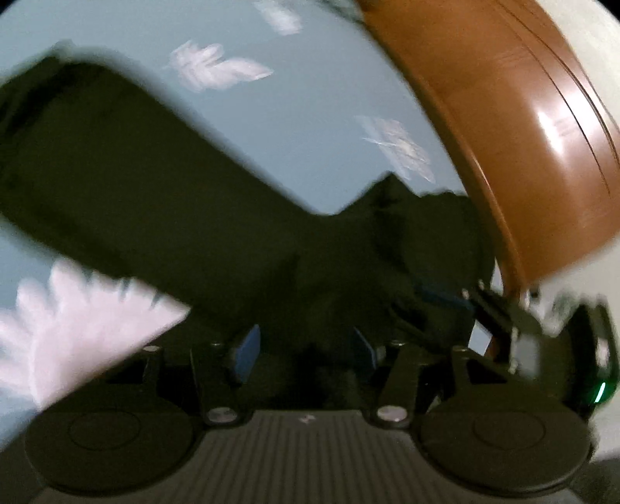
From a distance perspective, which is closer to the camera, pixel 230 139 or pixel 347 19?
pixel 230 139

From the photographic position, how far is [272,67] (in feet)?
1.050

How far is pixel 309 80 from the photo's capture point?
36.9cm

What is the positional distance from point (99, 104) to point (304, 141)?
21.8 centimetres

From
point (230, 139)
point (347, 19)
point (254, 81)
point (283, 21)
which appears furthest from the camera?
point (347, 19)

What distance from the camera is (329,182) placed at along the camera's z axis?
30.9 centimetres

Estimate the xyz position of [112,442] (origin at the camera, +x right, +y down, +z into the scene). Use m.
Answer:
(-0.043, 0.040, 0.044)

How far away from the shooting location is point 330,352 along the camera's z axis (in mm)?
220

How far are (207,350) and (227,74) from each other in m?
0.295

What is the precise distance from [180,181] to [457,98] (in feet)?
2.789

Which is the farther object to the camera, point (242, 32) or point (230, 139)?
point (242, 32)

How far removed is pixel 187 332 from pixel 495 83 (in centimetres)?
95.0

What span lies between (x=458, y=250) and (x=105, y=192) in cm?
49.2

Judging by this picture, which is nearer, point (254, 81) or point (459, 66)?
point (254, 81)

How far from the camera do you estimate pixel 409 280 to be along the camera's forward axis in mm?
328

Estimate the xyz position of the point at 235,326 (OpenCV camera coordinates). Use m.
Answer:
(-0.046, 0.041, 0.176)

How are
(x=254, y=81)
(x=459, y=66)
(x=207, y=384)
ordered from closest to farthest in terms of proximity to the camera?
(x=207, y=384) → (x=254, y=81) → (x=459, y=66)

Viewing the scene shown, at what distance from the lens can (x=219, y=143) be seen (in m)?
0.226

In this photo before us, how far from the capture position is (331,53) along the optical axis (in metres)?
0.474

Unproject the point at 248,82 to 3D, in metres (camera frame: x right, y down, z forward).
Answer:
(-0.068, -0.205, 0.280)

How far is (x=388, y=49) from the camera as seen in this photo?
0.745 metres

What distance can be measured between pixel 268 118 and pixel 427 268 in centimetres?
27.5

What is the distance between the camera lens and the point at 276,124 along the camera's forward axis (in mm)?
283
